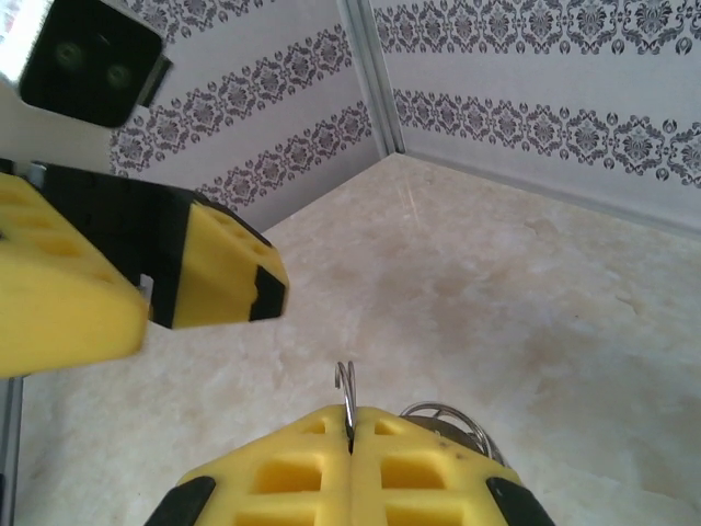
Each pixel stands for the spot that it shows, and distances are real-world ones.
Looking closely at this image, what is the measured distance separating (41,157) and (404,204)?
0.545 m

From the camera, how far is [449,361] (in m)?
0.419

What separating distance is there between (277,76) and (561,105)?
43.1 centimetres

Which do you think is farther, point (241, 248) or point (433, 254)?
point (433, 254)

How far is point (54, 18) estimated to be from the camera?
5.31 inches

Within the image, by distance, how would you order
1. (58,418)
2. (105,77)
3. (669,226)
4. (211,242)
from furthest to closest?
(58,418)
(669,226)
(211,242)
(105,77)

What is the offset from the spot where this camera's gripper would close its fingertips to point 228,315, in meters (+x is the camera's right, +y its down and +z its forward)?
(-0.052, -0.015, 0.087)

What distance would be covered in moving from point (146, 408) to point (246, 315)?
397 millimetres

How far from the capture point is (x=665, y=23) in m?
0.395

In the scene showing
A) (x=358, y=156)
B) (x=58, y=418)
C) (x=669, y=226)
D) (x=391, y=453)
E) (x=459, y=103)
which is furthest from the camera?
(x=358, y=156)

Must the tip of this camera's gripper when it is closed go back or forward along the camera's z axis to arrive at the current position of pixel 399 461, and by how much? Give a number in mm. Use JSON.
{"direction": "back", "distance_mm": 23}

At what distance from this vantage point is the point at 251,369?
491 millimetres

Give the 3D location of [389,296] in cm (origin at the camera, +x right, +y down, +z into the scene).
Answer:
(4.6, 3.4, 51.6)

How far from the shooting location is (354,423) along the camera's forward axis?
0.267 ft

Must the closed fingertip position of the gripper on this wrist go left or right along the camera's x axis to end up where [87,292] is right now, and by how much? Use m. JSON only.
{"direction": "left", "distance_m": 0.061}

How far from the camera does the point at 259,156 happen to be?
734 millimetres

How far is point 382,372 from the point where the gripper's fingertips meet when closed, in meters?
0.348

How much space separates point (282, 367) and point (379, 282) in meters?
0.159

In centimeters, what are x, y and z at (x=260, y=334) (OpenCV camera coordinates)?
(-11.2, 8.3, 53.2)

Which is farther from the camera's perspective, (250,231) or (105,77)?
(250,231)

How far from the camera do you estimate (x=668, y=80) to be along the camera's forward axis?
41.6 centimetres

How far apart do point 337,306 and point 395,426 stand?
0.451 metres

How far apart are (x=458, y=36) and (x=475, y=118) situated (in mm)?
119

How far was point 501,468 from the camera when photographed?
6.6cm

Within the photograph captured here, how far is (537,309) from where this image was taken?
43.4 centimetres

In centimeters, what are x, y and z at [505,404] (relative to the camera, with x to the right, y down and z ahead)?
(13.2, 11.7, 36.7)
